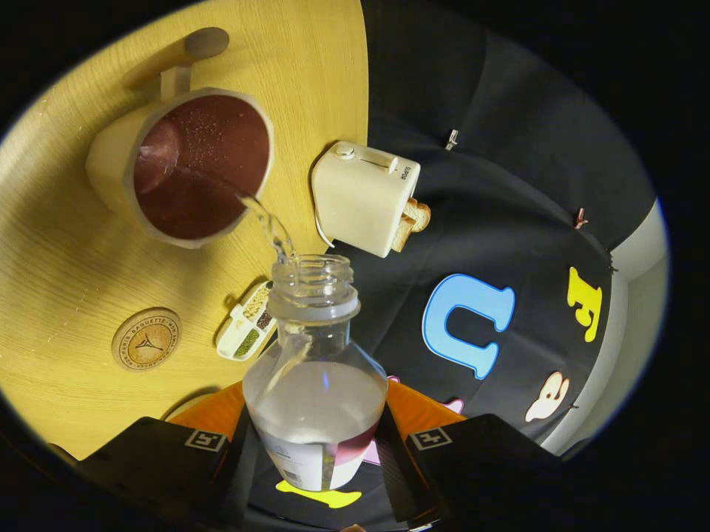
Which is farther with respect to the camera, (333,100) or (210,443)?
(333,100)

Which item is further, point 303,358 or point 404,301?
point 404,301

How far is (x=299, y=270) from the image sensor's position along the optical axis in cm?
8.3

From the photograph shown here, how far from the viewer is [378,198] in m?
0.333

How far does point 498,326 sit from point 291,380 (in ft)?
2.453

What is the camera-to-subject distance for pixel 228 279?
0.948 ft

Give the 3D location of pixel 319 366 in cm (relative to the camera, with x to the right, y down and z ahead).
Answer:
(-1.3, 4.6, 8.8)

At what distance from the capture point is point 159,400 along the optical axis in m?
0.182

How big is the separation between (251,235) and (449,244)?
0.613 m

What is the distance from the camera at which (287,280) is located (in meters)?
0.082

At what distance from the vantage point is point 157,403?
17.8 centimetres

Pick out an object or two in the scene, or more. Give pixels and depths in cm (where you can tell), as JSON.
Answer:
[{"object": "clear plastic bottle", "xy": [313, 384]}, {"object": "cream cup", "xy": [188, 166]}, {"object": "black booth cloth", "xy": [506, 222], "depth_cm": 78.2}, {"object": "round wooden coaster", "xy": [146, 339], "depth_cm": 16.1}, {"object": "yellow wooden table", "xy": [40, 251]}, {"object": "cream toaster", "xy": [362, 196], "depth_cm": 34.1}]

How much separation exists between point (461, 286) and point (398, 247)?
336mm

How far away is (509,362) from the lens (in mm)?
598

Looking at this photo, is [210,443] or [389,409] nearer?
[210,443]

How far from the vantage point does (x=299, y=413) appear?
0.075 metres

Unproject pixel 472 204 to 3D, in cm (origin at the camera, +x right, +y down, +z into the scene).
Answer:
(44.1, -26.2, 80.0)

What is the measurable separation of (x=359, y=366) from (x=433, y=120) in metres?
1.097
